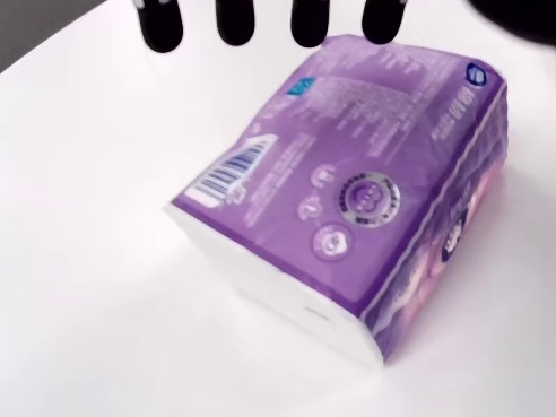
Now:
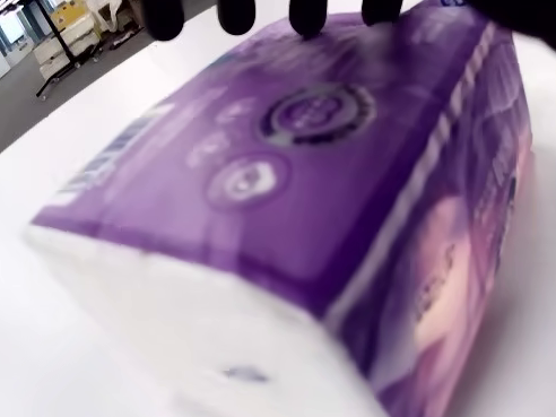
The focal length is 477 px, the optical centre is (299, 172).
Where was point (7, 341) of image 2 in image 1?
[72, 271]
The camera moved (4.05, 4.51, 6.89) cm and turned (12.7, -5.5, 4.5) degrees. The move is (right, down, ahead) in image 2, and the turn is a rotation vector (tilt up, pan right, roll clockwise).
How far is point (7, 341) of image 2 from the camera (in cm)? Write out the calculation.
In image 1: (72, 271)
Lens distortion: too large to triangulate
Estimated depth: about 19.4 cm
